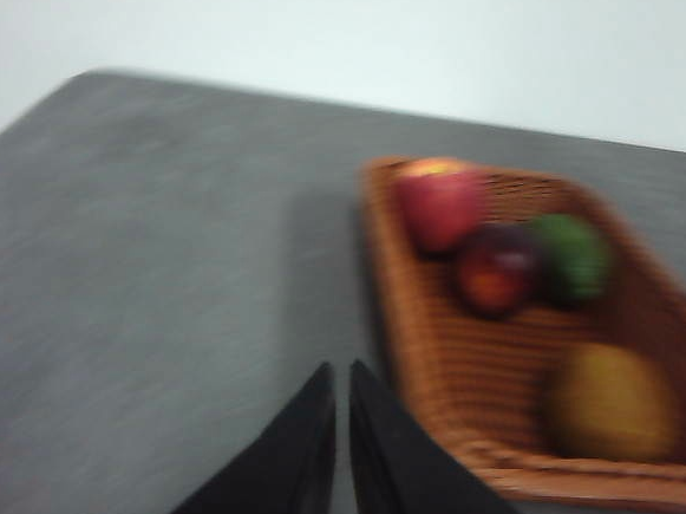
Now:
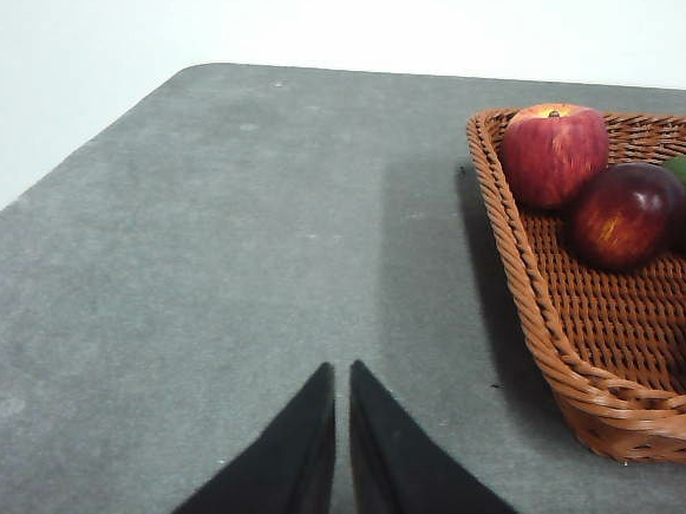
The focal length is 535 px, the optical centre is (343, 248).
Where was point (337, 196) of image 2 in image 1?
[238, 229]
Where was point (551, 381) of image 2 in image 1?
hidden
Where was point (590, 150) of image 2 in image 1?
[471, 205]
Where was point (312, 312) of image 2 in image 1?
[208, 356]
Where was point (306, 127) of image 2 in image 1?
[208, 150]
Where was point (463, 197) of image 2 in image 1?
[357, 236]
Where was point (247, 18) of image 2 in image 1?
[149, 27]
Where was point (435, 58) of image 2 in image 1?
[339, 87]
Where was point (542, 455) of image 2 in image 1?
hidden
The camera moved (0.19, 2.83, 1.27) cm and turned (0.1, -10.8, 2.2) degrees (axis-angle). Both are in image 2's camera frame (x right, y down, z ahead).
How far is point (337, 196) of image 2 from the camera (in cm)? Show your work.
In image 1: (238, 229)
Lens distortion: small
With the camera's turn undone = (238, 229) rotated by (-0.1, 10.8, -2.2) degrees = (340, 232)
Parallax in y = 232 - 196 = 36 px
Pixels from centre = 232 - 248 = -16 px
Depth = (focal length * move down - pixels from centre * move ahead) / parallax = (535 * 2.83 - (-16) * 1.27) / 36 = (1514.05 - (-20.32)) / 36 = 1534.37 / 36 = 42.6 cm
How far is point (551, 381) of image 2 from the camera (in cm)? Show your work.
In image 1: hidden, so can't triangulate
Estimated depth ≈ 19.5 cm
